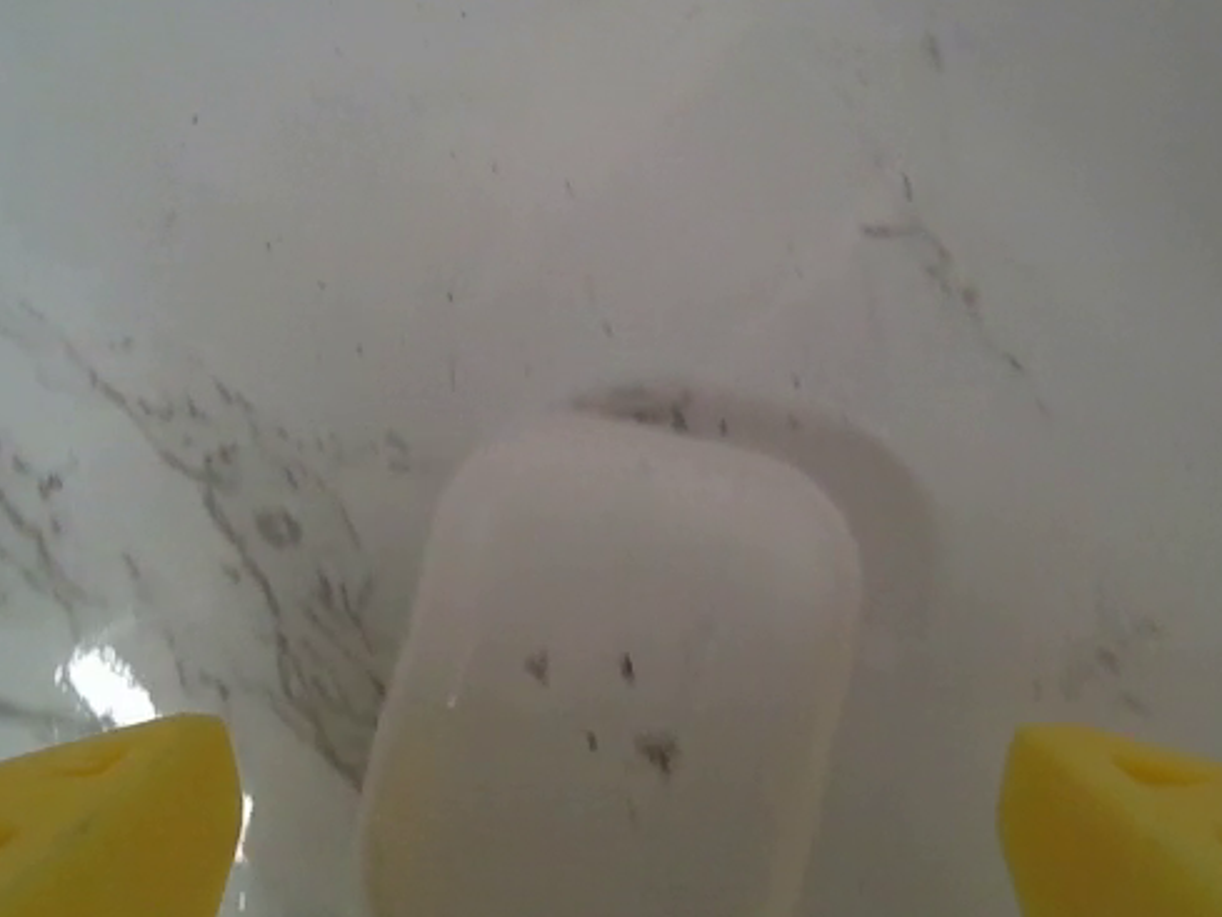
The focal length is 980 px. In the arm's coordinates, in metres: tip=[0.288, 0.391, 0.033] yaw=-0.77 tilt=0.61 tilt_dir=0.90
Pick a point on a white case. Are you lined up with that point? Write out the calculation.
White case: pixel (615, 695)
Going straight down, the gripper lands at: (629, 753)
Gap right in the picture ≈ -0.001 m
Gap up in the picture ≈ 0.005 m
Picture right, in the arm's axes = (cos(yaw), sin(yaw)) = (cos(-0.77), sin(-0.77)) = (0.718, -0.696)
Picture up, in the arm's axes = (-sin(yaw), cos(yaw)) = (0.696, 0.718)
Move = gap right × picture right + gap up × picture up = -0.001 × (0.718, -0.696) + 0.005 × (0.696, 0.718) = (0.003, 0.004) m
Target = tip + move = (0.288, 0.391) + (0.003, 0.004) = (0.291, 0.395) m
Distance to move = √(0.003² + 0.004²) = 0.005 m
Lined up (within 0.02 m)? 0.005 < 0.02, so yes
